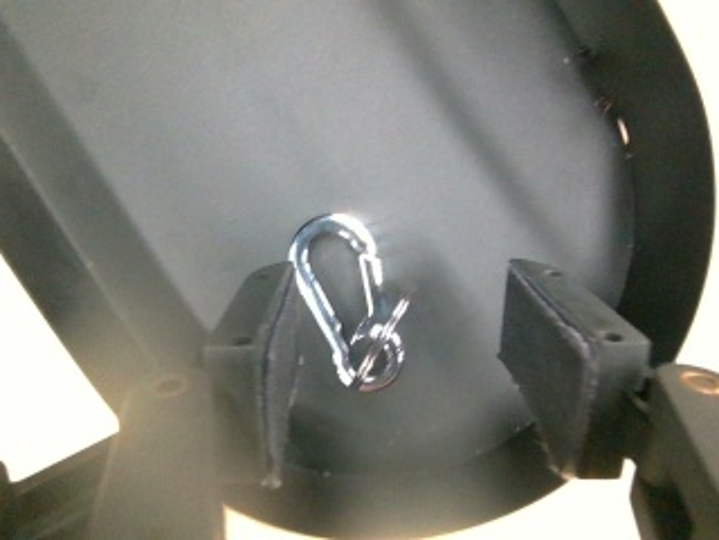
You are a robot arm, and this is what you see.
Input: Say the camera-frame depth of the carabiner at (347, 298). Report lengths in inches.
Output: 5.5 inches
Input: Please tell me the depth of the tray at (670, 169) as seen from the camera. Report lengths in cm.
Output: 12.5 centimetres
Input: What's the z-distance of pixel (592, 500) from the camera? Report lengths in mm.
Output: 147 millimetres
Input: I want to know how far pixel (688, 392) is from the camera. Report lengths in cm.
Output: 6.5 centimetres
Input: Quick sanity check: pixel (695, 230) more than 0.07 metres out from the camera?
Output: yes
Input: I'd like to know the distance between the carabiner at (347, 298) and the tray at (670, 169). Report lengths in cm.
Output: 9.1 centimetres
